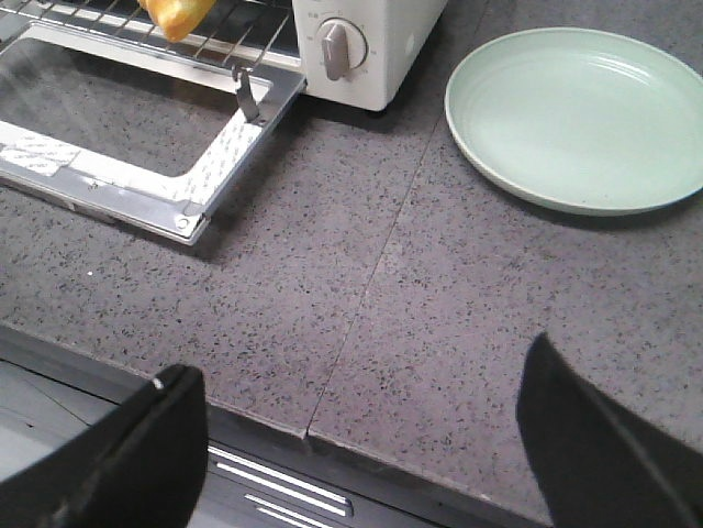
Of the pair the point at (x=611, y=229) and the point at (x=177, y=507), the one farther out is the point at (x=611, y=229).
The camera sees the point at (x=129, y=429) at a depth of 0.09 m.
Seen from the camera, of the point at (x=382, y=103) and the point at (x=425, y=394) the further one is the point at (x=382, y=103).
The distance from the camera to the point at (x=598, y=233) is 0.36 m.
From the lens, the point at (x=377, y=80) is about 0.38 m away.
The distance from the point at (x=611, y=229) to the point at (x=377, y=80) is 0.19 m.
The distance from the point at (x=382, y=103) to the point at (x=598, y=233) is 0.17 m.
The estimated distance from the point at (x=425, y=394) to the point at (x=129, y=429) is 0.24 m.
